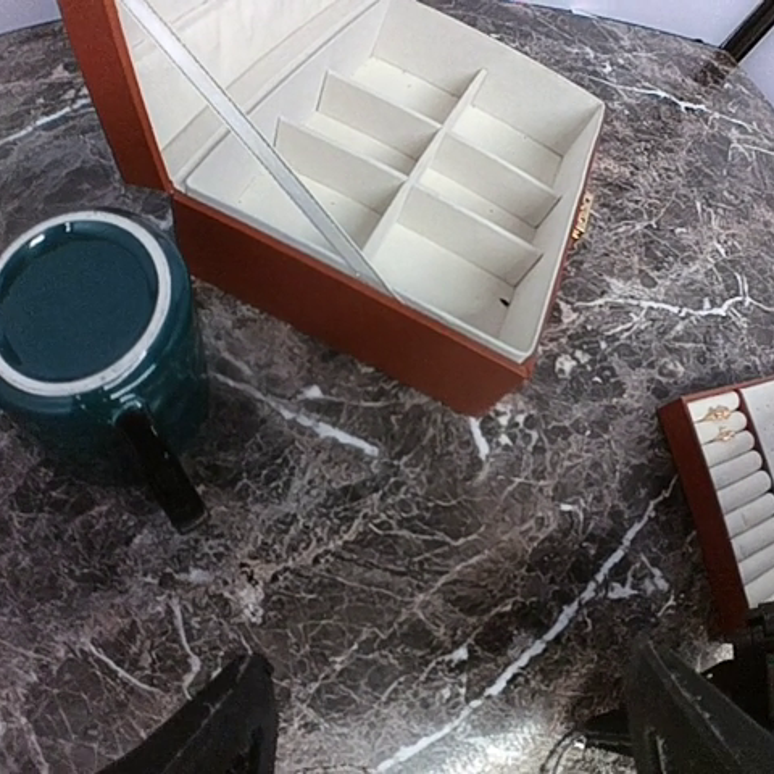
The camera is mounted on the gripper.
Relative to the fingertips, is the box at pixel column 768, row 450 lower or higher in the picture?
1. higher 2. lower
1
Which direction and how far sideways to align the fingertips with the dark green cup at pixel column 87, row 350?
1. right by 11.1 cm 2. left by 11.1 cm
2
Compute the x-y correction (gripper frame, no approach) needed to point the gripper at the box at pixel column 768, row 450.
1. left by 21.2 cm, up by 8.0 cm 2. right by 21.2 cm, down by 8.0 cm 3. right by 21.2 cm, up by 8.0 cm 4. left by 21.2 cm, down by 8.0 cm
2
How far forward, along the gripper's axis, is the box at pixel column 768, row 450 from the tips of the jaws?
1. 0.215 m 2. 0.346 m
1
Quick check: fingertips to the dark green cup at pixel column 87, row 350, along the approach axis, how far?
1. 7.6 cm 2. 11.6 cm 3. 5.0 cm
1
